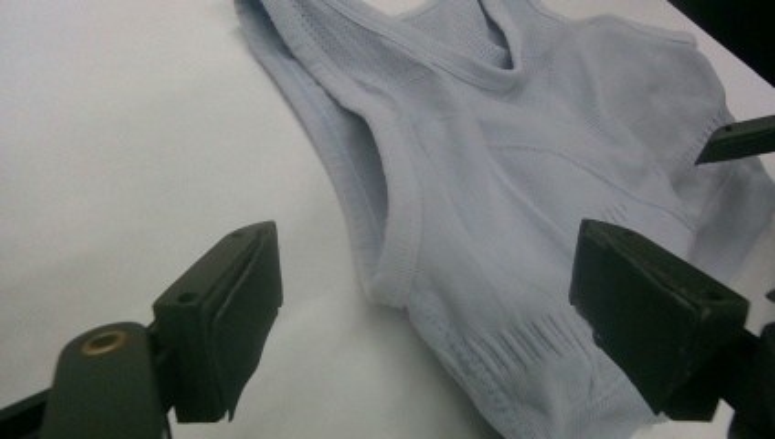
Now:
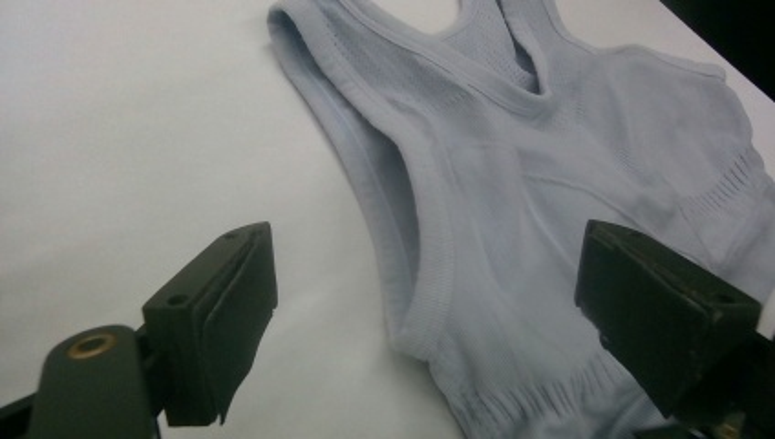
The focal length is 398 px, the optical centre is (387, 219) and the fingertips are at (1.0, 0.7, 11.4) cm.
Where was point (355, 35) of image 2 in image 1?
[322, 17]
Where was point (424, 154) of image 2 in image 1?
[392, 129]
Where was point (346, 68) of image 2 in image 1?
[314, 49]
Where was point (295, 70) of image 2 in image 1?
[264, 50]
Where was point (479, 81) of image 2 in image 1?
[444, 59]
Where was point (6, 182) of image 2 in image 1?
out of view
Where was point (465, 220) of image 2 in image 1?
[435, 188]
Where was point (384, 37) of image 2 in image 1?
[350, 19]
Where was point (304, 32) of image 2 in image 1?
[272, 12]
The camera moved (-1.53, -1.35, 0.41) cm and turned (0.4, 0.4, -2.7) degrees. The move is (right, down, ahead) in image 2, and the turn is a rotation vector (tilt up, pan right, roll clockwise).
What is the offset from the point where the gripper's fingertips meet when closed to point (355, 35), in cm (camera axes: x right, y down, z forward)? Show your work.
Same point in image 1: (322, 17)
Lens distortion: small
With the camera's turn undone = (322, 17) rotated by (-0.4, -0.4, 2.7) degrees = (329, 17)
Disparity in x = 329 - 355 = -26 px
Pixels from centre = 329 - 387 = -58 px
Depth = (focal length * move right - pixels from centre * move ahead) / disparity = (398 * (-1.53) - (-58) * 0.41) / (-26) = (-608.94 - (-23.78)) / (-26) = -585.16 / (-26) = 22.5 cm
Right of the camera = (x - centre x) * depth / focal length = (355 - 387) * 22.5 / 398 = -1.8 cm
Down from the camera = (y - centre y) * depth / focal length = (35 - 219) * 22.5 / 398 = -10.4 cm
Offset = (right, down, depth) - fingertips = (-1.8, -10.4, 22.5) - (1.0, 0.7, 11.4) = (-2.8, -11.1, 11.1) cm
Is that point where the fingertips would close? no
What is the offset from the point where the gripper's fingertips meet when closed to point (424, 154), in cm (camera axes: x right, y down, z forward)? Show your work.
Same point in image 1: (392, 129)
Lens distortion: small
With the camera's turn undone = (392, 129) rotated by (-0.4, -0.4, 2.7) degrees = (393, 132)
Disparity in x = 393 - 424 = -31 px
Pixels from centre = 393 - 387 = 6 px
Depth = (focal length * move right - pixels from centre * move ahead) / disparity = (398 * (-1.53) - 6 * 0.41) / (-31) = (-608.94 - 2.46) / (-31) = -611.4 / (-31) = 19.7 cm
Right of the camera = (x - centre x) * depth / focal length = (424 - 387) * 19.7 / 398 = 1.8 cm
Down from the camera = (y - centre y) * depth / focal length = (154 - 219) * 19.7 / 398 = -3.2 cm
Offset = (right, down, depth) - fingertips = (1.8, -3.2, 19.7) - (1.0, 0.7, 11.4) = (0.8, -3.9, 8.3) cm
Is that point where the fingertips would close? no
